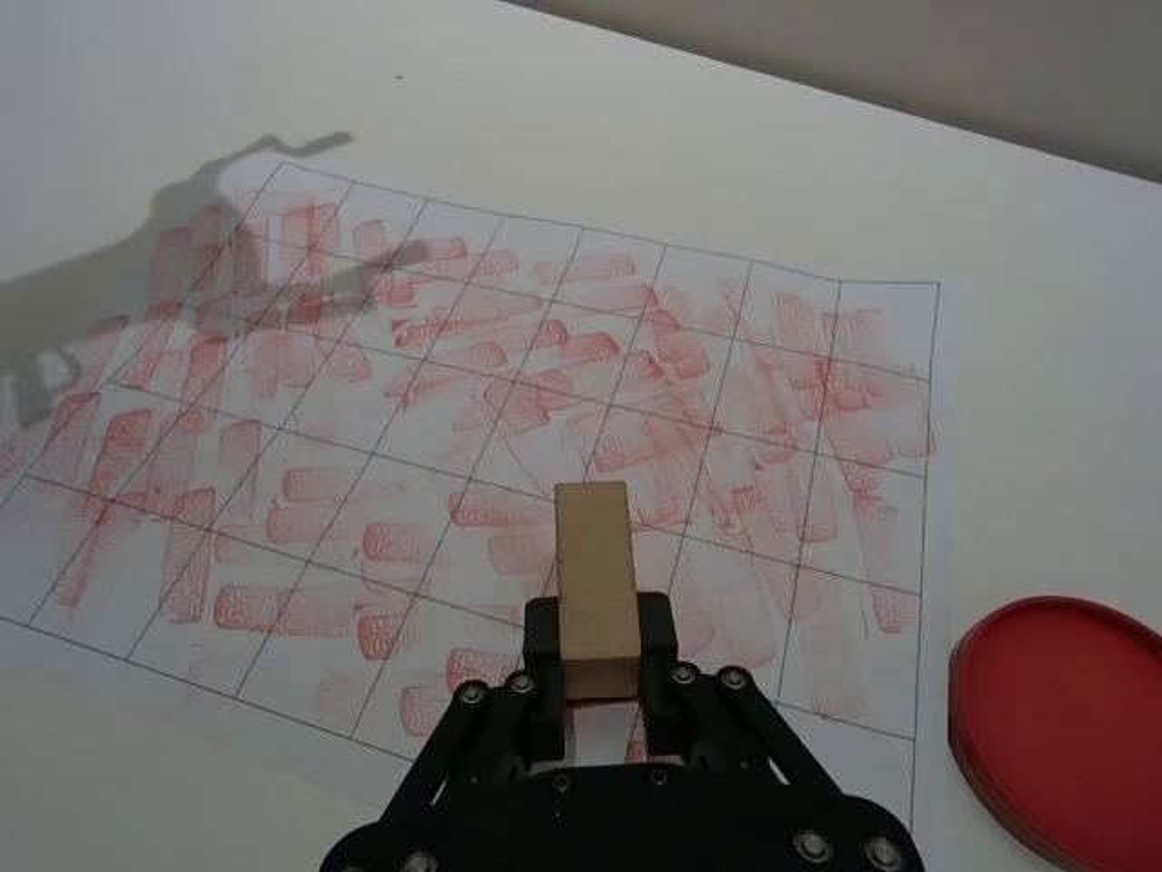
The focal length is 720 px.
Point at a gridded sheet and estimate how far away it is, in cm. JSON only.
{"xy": [280, 489], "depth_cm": 21.7}
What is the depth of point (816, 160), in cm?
29.6
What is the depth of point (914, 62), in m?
0.312
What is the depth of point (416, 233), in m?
0.280
